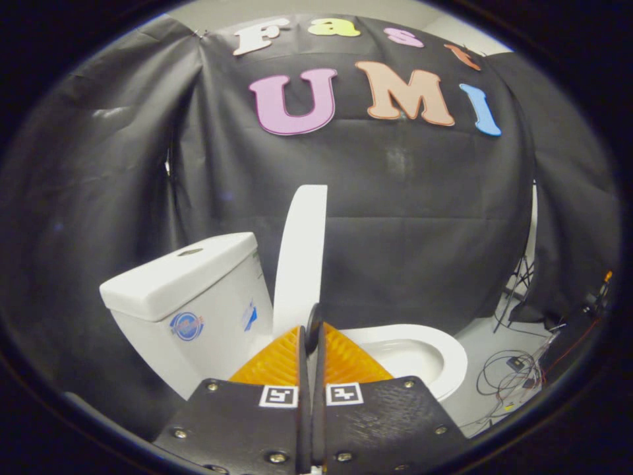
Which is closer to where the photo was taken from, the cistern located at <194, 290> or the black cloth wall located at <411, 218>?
the cistern
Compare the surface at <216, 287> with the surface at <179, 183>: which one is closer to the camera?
the surface at <216, 287>
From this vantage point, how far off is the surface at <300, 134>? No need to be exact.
26 in
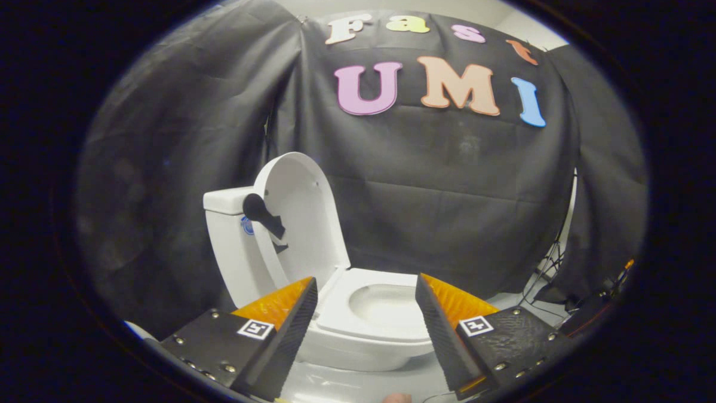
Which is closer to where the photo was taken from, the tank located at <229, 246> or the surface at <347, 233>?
the tank located at <229, 246>
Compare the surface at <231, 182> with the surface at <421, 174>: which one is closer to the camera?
the surface at <231, 182>
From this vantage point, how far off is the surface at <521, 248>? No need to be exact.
25 in
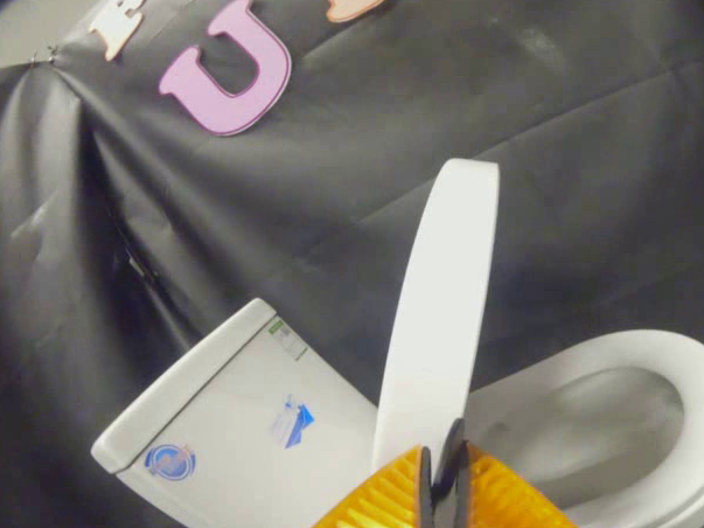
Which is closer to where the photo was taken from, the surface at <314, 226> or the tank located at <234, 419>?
the tank located at <234, 419>
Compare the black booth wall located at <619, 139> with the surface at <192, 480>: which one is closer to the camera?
the surface at <192, 480>
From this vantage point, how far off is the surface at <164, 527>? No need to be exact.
19 in
